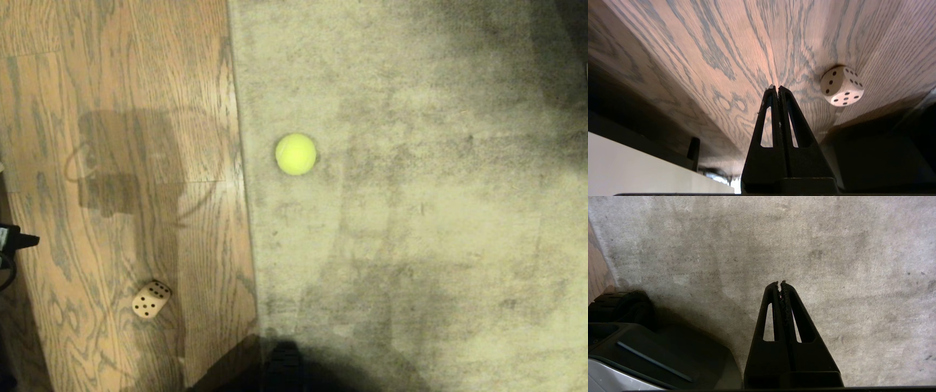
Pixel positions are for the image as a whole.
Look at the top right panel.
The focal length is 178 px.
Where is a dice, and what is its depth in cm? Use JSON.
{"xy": [842, 86], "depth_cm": 25.9}
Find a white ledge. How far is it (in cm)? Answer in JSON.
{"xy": [642, 166], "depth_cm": 25.4}
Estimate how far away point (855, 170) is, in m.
0.41
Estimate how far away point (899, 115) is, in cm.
44.3
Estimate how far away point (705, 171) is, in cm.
94.7
